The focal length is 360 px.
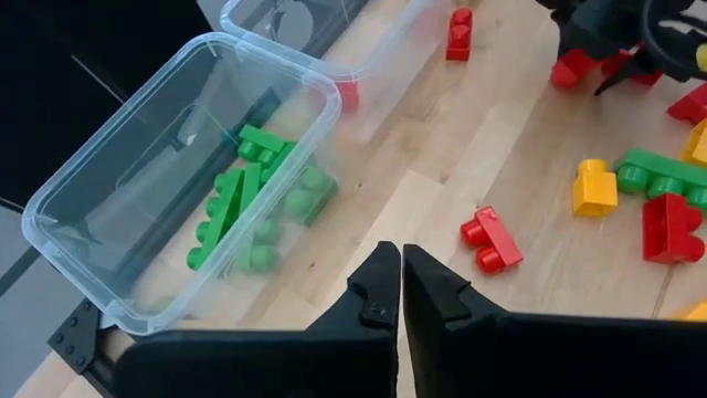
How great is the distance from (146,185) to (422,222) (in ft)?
1.029

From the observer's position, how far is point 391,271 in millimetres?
82

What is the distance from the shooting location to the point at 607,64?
1.438 ft

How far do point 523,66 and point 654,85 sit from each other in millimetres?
153

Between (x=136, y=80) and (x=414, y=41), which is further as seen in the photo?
(x=136, y=80)

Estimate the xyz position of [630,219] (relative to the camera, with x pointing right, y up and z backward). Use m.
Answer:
(0.287, -0.018, -0.372)

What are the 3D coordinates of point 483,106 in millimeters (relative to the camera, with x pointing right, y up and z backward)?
(162, 122, -455)

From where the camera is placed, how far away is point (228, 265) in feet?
0.942

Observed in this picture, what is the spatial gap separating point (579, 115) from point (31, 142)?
5.087ft

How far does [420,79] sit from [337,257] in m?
0.268

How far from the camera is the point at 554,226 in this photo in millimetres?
381

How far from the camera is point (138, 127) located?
360mm

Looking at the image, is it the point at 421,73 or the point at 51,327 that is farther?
the point at 51,327

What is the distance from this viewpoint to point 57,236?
1.079ft

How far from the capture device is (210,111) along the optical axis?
0.419 metres

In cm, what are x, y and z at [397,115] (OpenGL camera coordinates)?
(5.3, 11.4, -46.8)

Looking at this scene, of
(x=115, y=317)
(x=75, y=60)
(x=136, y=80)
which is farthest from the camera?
(x=136, y=80)

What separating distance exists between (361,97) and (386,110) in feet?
0.357

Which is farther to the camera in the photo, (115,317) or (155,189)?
(155,189)

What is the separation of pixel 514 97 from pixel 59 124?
1.435 meters

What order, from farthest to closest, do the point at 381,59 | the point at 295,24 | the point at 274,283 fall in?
the point at 295,24
the point at 274,283
the point at 381,59

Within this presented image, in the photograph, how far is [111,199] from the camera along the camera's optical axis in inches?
14.60

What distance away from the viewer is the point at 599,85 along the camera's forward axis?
0.444m
